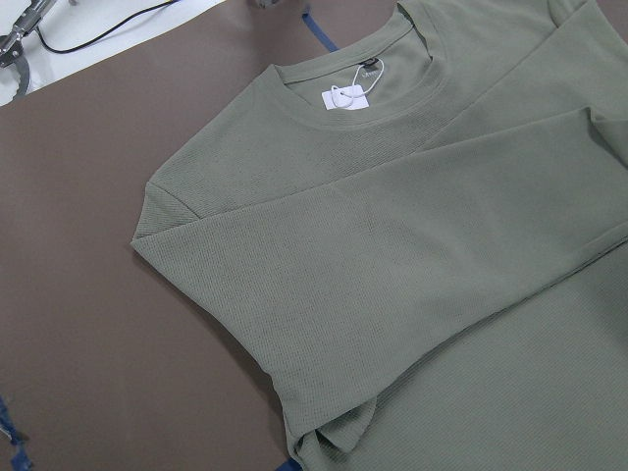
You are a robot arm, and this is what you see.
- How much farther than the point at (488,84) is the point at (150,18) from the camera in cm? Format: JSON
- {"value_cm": 16.2}
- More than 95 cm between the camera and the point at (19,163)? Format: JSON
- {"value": false}
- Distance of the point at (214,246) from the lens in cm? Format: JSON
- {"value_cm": 36.7}
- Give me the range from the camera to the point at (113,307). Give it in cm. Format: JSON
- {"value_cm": 34.7}
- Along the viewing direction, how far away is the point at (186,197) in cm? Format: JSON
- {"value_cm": 38.5}
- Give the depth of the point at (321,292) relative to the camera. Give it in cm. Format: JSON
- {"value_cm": 35.4}
